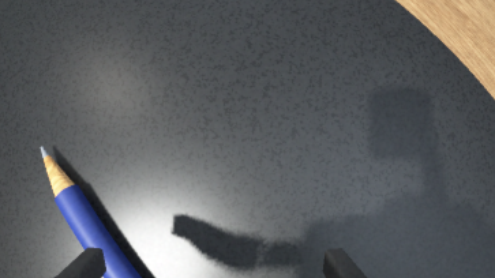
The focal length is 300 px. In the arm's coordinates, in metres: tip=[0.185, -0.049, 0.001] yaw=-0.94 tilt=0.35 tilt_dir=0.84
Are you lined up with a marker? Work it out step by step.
Marker: at (98, 237)
Spot straight below the gripper: (226, 247)
Offset right in the picture ≈ -0.072 m
Offset up in the picture ≈ 0.004 m
Picture right, in the arm's axes = (cos(yaw), sin(yaw)) = (cos(-0.94), sin(-0.94)) = (0.590, -0.808)
Picture up, in the arm's axes = (-sin(yaw), cos(yaw)) = (0.808, 0.590)
Move = offset right × picture right + offset up × picture up = -0.072 × (0.590, -0.808) + 0.004 × (0.808, 0.590) = (-0.039, 0.061) m
Goal = tip + move = (0.185, -0.049) + (-0.039, 0.061) = (0.146, 0.012) m
Distance to move = √((-0.039)² + 0.061²) = 0.072 m
Lined up (within 0.02 m)? 0.072 ≥ 0.02, so no
